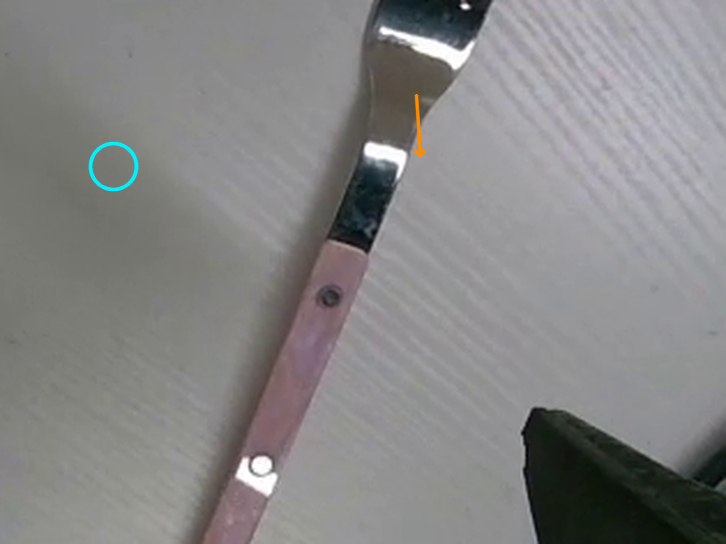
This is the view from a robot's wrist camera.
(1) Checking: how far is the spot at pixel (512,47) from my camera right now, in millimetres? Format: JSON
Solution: {"result_mm": 210}
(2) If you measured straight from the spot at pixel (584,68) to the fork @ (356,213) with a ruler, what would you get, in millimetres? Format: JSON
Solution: {"result_mm": 63}
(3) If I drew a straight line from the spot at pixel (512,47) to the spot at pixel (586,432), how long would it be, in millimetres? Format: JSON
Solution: {"result_mm": 108}
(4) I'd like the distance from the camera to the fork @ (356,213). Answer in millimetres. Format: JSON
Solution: {"result_mm": 206}
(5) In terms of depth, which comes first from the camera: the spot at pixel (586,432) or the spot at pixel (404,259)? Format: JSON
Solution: {"result": "spot at pixel (586,432)"}
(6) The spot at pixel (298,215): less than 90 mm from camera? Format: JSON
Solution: {"result": false}
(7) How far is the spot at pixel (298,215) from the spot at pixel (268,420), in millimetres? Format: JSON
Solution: {"result_mm": 51}
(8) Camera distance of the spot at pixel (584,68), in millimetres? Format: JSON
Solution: {"result_mm": 215}
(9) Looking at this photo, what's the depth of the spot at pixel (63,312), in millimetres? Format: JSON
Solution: {"result_mm": 205}
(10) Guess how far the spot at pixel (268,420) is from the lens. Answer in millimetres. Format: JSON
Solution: {"result_mm": 219}
